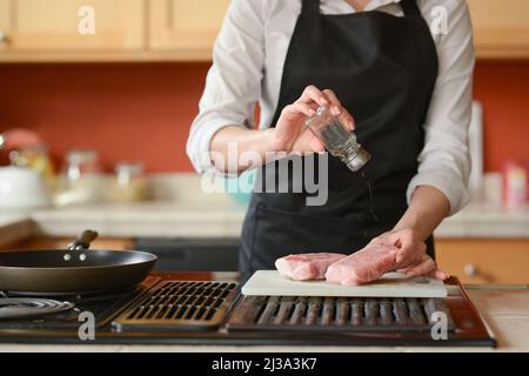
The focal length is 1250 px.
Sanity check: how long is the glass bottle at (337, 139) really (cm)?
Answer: 9.6 cm
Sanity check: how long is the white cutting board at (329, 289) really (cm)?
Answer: 27.4 cm
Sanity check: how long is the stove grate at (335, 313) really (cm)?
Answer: 26.9 cm
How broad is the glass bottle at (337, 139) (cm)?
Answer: 4.0 cm
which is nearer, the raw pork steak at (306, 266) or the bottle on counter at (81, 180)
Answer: the raw pork steak
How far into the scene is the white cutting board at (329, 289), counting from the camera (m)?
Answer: 1.674 m
